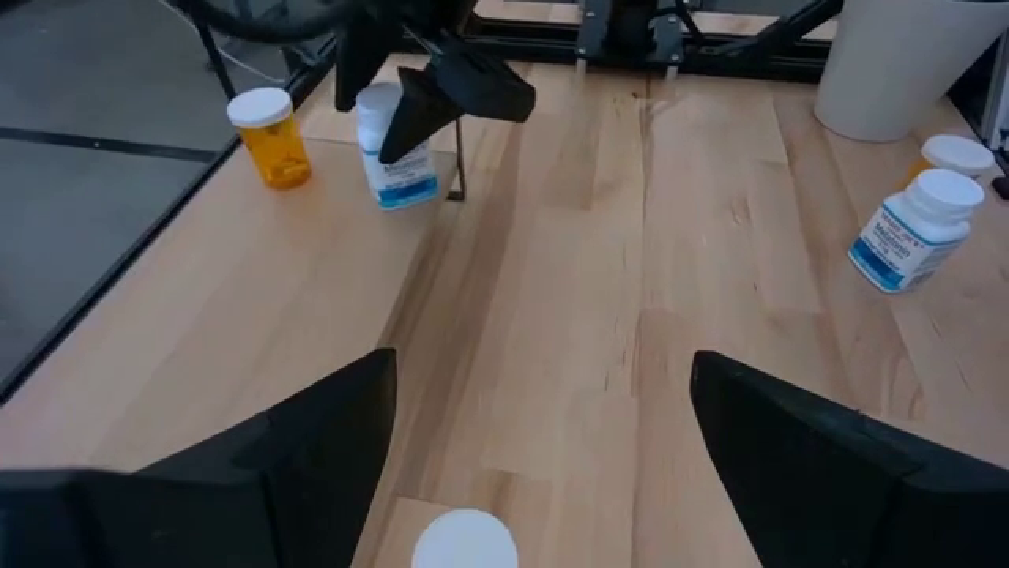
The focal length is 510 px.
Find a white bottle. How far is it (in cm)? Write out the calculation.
Pixel: (916, 231)
Endpoints: (887, 198), (947, 254)
Size in pixels = √((947 − 887)² + (254 − 198)²) = 82 px
Real size ≈ 5.5 cm
Depth = focal length × real size ÷ size in pixels = 510 × 5.5 ÷ 82 = 34.2 cm
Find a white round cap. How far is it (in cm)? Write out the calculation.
Pixel: (464, 541)
Endpoints: (420, 538), (511, 538)
Size in pixels = 511 − 420 = 91 px
Real size ≈ 4.0 cm
Depth = focal length × real size ÷ size in pixels = 510 × 4.0 ÷ 91 = 22.4 cm
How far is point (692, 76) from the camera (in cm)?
61.2
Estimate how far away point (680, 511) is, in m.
0.291
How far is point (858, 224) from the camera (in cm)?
44.4
